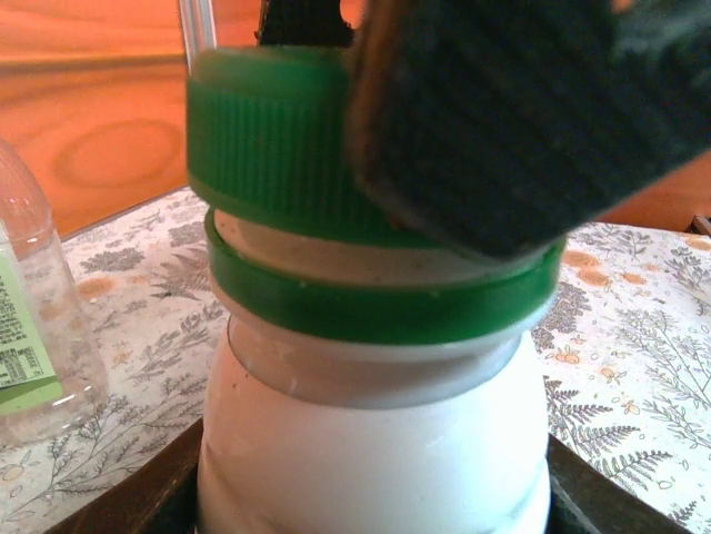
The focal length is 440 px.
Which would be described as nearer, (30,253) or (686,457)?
(30,253)

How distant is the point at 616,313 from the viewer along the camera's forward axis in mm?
367

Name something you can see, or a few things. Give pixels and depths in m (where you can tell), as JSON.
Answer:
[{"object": "white plastic bottle", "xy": [366, 445], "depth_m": 0.052}, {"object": "green collar ring", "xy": [377, 295]}]

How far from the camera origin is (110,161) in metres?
0.593

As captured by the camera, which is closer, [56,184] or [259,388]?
[259,388]

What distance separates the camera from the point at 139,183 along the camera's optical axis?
0.646 meters

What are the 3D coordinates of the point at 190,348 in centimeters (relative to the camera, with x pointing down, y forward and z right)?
(6.2, 32.4, -12.4)

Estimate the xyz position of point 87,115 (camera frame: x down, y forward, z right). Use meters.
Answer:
(-0.192, 0.547, -0.343)

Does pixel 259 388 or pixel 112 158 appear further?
pixel 112 158

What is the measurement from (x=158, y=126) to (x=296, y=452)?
0.712m

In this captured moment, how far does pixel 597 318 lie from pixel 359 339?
0.370 m

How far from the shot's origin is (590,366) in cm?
30.7

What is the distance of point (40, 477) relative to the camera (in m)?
0.228

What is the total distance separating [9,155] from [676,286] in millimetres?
515

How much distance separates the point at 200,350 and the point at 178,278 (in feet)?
0.408

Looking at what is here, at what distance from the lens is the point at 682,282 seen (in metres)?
0.413

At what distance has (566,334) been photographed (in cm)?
34.0

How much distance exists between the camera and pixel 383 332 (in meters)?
0.049
